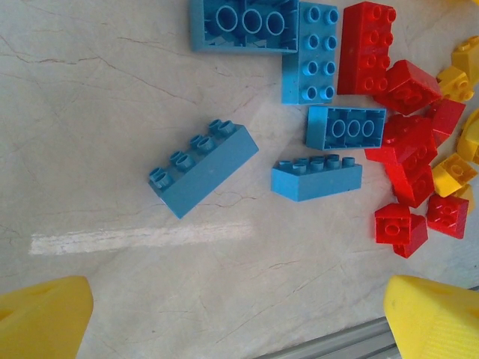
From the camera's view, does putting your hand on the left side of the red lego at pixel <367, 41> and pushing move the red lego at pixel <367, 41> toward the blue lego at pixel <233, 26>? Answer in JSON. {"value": "no"}
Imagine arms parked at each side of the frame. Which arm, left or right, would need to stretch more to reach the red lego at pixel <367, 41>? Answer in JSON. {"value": "left"}
